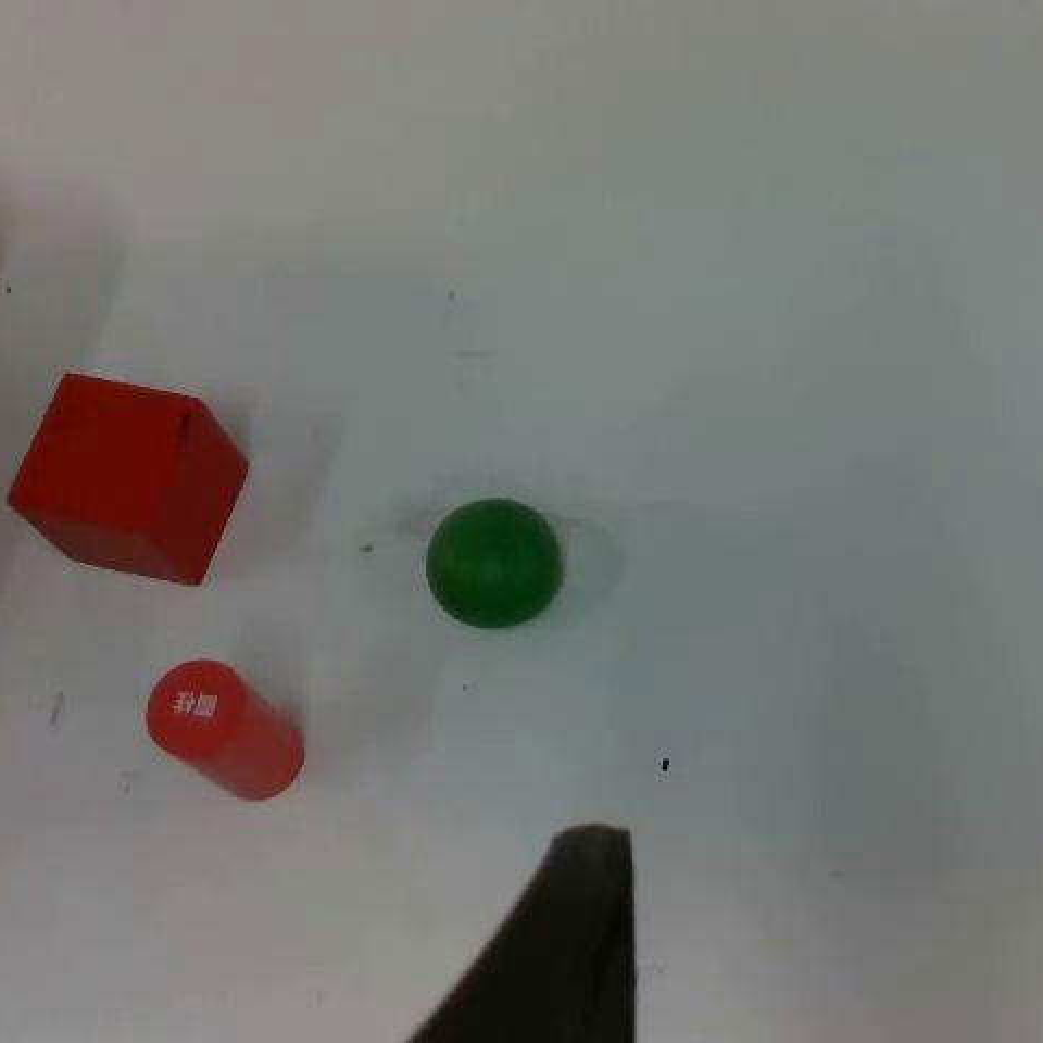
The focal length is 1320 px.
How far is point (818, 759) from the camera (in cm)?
43.1
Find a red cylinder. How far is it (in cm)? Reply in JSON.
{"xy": [207, 718], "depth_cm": 37.9}
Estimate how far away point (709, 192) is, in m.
0.53
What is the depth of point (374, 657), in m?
0.45
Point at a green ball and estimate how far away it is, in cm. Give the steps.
Location: (494, 553)
Edges: (426, 563), (561, 563)
Span in pixels = 561 - 426 = 135 px
Actual span ~ 4.3 cm
Depth = focal length * actual span / span in pixels = 1320 * 4.3 / 135 = 42.0 cm
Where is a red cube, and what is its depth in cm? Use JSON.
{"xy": [131, 476], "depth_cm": 42.3}
